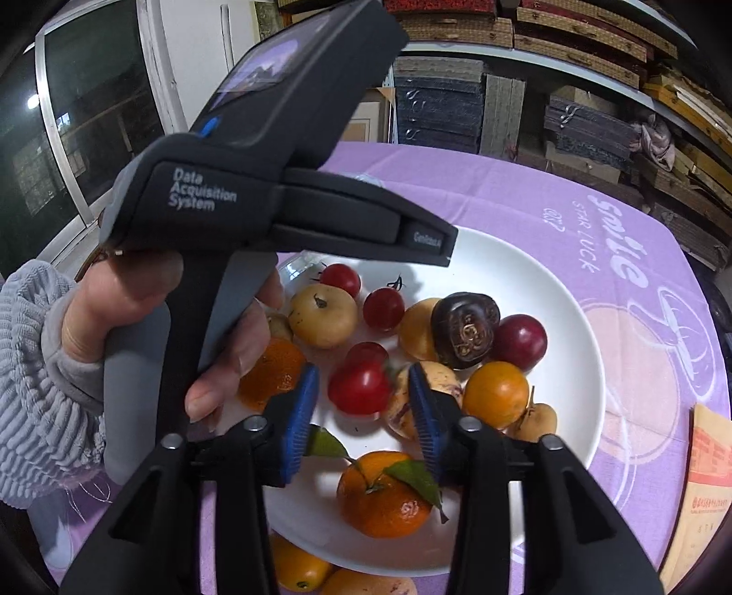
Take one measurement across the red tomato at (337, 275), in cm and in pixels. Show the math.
Actual size ≈ 3.1 cm
Edge pixels: (324, 269), (360, 286)
Size in pixels = √((360 − 324)² + (286 − 269)²) = 40 px
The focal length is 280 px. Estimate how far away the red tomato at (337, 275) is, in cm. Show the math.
Depth = focal length × actual size / size in pixels = 280 × 3.1 / 40 = 21.7 cm
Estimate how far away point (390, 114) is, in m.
1.01
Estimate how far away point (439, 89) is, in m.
0.90
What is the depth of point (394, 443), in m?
0.15
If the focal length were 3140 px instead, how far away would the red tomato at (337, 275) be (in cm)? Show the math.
Depth = focal length × actual size / size in pixels = 3140 × 3.1 / 40 = 243.3 cm
